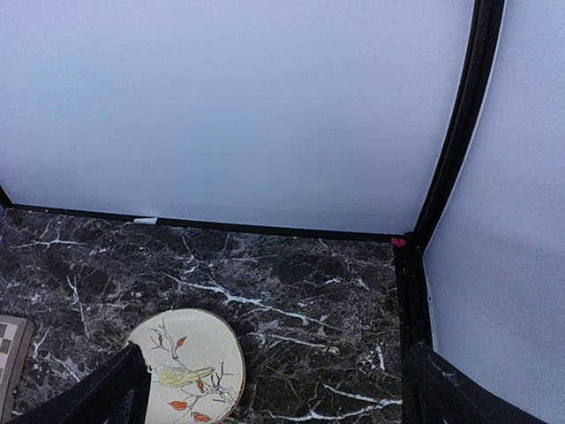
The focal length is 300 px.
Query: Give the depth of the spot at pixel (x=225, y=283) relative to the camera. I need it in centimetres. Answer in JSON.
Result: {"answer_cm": 50.7}
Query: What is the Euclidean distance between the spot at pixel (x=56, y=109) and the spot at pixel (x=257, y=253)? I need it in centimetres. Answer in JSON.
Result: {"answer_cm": 49.7}
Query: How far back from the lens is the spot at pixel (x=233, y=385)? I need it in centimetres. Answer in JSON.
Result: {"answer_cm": 36.6}
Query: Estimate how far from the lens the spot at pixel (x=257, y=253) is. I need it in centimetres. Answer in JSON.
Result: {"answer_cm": 55.1}
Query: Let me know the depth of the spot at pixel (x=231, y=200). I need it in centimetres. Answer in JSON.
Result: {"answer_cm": 57.9}
